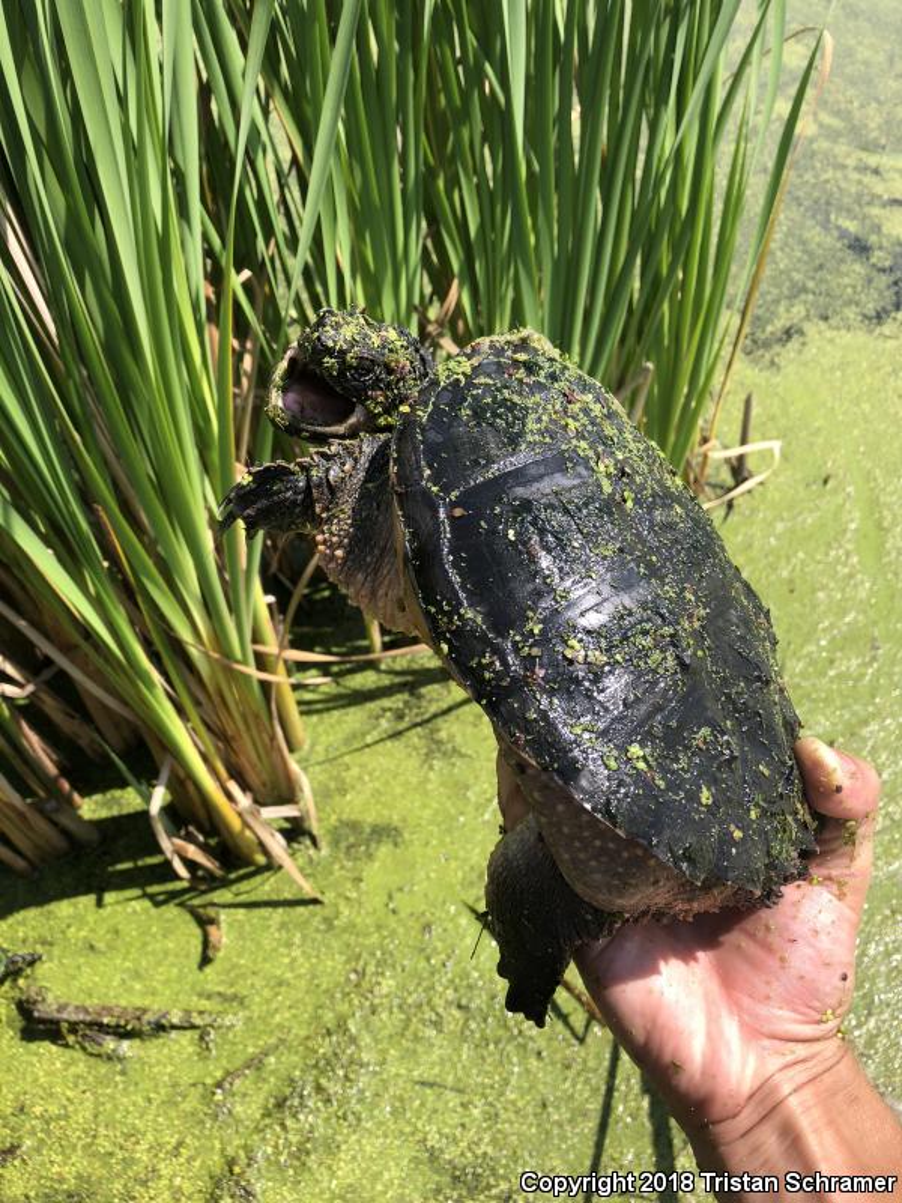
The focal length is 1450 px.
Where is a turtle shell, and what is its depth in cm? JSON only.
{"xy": [600, 611], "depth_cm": 52.4}
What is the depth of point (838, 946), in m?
0.622
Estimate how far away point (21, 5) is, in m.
0.532
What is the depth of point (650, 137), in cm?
66.5
